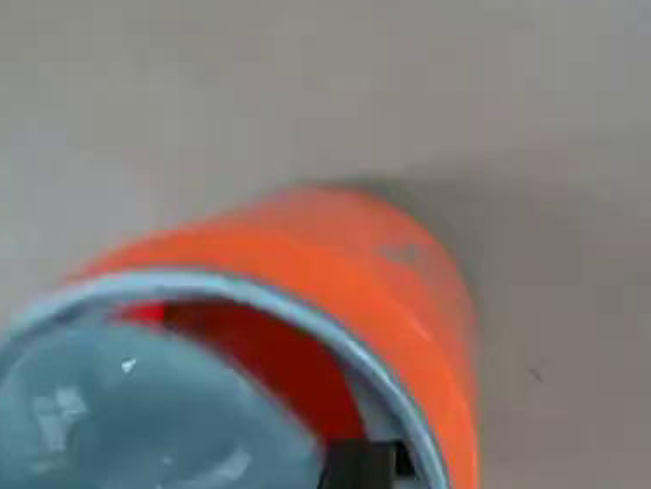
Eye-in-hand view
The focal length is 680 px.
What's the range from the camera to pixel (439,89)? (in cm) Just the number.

37.9

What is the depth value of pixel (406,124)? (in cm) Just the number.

38.6

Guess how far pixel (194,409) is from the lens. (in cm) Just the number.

20.1

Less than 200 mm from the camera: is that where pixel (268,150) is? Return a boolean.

False

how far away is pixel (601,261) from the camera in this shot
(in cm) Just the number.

37.5

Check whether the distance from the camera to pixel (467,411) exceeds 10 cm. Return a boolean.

True

